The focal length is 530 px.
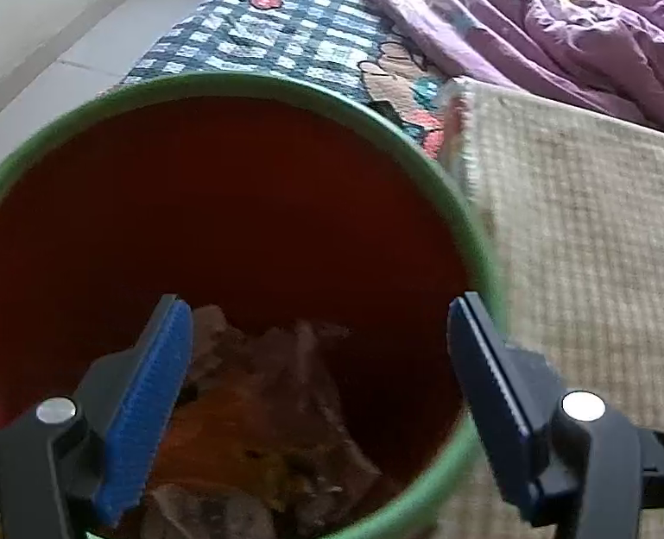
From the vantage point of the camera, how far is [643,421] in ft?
0.803

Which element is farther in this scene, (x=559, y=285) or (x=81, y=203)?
(x=559, y=285)

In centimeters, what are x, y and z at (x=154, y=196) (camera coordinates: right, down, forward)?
(-10.1, -4.0, 29.0)

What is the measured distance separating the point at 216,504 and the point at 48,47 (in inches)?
71.04

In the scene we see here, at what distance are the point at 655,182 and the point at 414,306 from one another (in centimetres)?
24.5

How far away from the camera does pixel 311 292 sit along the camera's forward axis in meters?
0.329

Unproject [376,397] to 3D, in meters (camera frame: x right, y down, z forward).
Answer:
(0.026, 0.076, 0.309)

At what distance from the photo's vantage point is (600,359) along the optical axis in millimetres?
265

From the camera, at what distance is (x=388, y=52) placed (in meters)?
1.038

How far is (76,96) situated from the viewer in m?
1.513

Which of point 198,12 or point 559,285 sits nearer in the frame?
point 559,285

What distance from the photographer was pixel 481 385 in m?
0.096

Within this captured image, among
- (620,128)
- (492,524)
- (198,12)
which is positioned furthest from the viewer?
(198,12)

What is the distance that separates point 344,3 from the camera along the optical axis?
3.702ft

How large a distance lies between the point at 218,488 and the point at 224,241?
15.2 centimetres

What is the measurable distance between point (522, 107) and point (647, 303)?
0.618ft

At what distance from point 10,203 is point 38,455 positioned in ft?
0.635

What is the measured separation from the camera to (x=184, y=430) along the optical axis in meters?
0.309

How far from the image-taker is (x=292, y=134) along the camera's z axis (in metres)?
0.275

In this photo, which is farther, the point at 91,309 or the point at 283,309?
the point at 283,309

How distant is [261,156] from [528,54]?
3.177 ft

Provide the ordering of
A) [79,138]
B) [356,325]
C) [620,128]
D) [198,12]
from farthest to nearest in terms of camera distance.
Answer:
[198,12], [620,128], [356,325], [79,138]

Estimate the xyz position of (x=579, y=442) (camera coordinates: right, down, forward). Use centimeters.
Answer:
(3.7, 2.8, 7.2)
